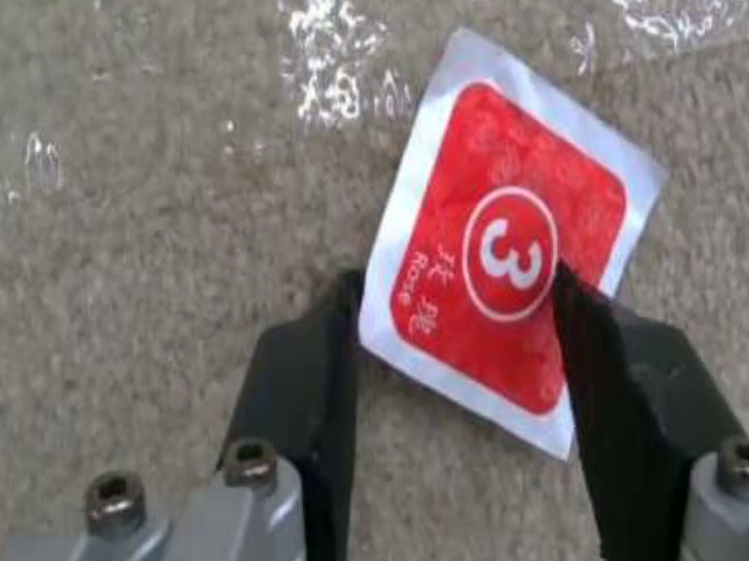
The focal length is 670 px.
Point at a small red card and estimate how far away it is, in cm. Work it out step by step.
Pixel: (516, 182)
Edge pixels: (389, 200), (618, 280)
Apparent size = sqrt((618 - 389)^2 + (280 - 200)^2) = 243 px
True size: about 5.5 cm
Depth = focal length * true size / apparent size = 670 * 5.5 / 243 = 15.2 cm
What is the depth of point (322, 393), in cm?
9.9
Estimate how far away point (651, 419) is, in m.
0.094
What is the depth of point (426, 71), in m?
0.142
